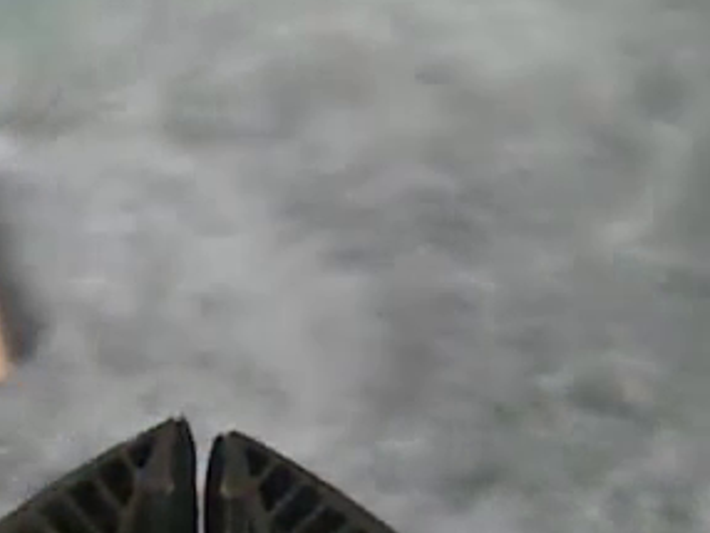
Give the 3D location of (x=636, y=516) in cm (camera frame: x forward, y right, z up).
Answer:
(18.8, 4.6, -4.1)

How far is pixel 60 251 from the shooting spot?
0.601 feet

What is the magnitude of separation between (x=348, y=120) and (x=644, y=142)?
0.05m

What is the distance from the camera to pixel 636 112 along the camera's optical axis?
0.19 metres

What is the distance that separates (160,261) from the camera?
0.604 feet

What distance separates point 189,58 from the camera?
186 millimetres

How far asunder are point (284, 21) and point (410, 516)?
0.09 meters

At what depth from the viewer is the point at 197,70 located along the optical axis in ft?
0.61

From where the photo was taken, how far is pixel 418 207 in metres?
0.19

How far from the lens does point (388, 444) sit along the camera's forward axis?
0.18m

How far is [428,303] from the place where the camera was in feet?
0.61

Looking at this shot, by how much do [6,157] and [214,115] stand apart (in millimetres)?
35

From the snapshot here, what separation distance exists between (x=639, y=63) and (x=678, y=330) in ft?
0.15

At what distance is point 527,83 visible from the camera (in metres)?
0.19

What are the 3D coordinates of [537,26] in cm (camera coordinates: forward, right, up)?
(19.0, 3.0, 4.0)

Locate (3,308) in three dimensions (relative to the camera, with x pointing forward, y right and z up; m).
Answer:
(0.182, -0.058, -0.007)

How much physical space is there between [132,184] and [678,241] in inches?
3.58

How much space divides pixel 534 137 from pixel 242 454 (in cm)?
8.6
